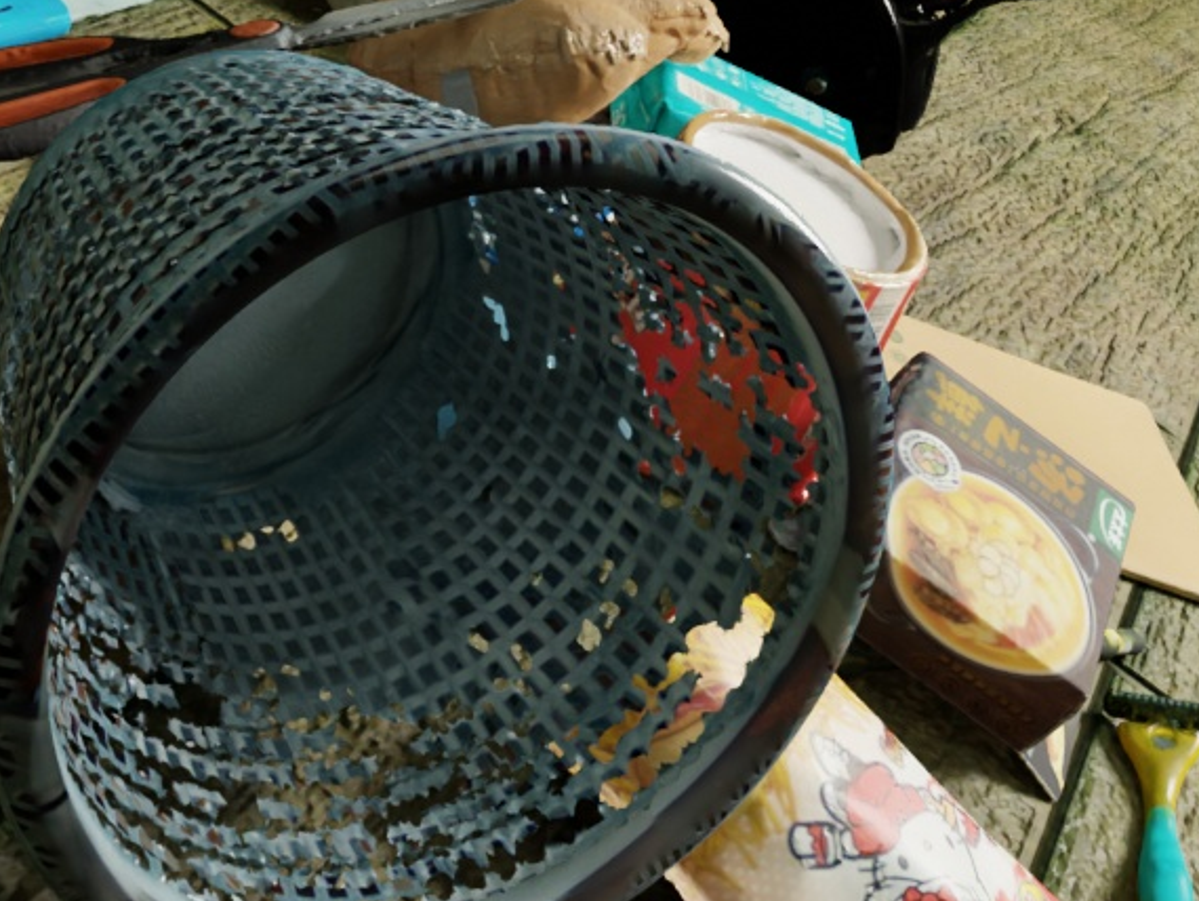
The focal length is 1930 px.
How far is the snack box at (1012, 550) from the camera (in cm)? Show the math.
Opposite edges: (916, 355), (1057, 798)
True span ~ 17.1 cm
Span in pixels = sqrt((1057 - 916)**2 + (798 - 355)**2) = 465 px
Distance from the camera = focal length * true span / span in pixels = 1930 * 17.1 / 465 = 71.0 cm
